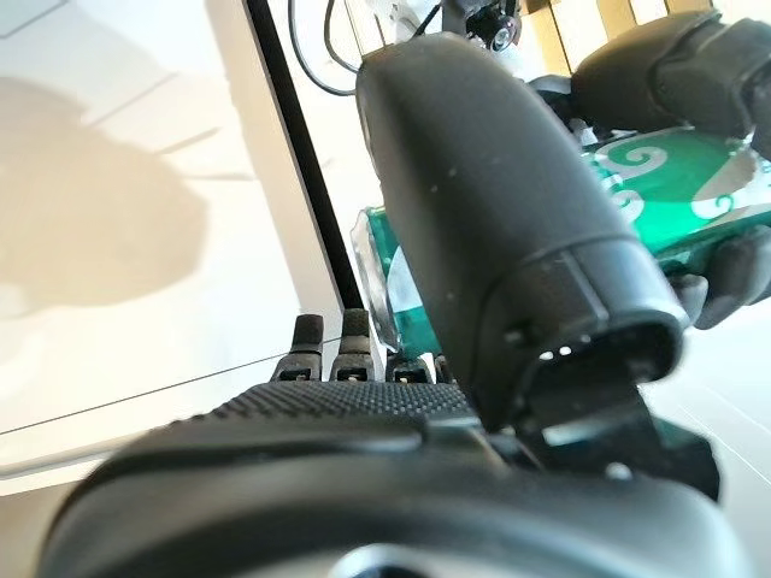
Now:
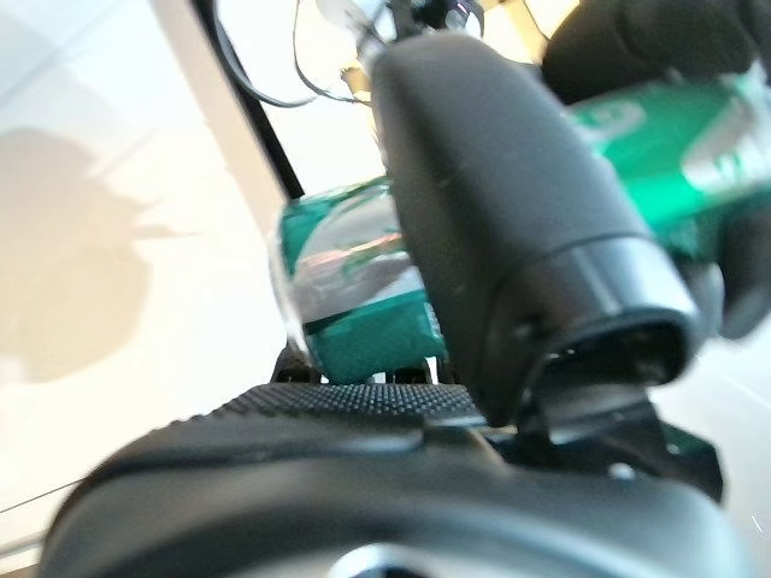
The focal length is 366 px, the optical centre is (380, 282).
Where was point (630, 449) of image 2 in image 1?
on the gripper
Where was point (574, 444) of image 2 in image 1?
on the gripper
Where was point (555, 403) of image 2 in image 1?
on the gripper
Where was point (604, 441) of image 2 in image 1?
on the gripper
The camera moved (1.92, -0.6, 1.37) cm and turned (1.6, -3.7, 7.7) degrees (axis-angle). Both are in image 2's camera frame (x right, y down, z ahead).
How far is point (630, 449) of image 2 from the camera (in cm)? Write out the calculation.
Same point in image 1: it moves with the camera, so can't triangulate
Estimated depth ≈ 5.2 cm
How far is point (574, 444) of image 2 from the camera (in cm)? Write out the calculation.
Same point in image 1: it moves with the camera, so can't triangulate
Estimated depth ≈ 5.3 cm
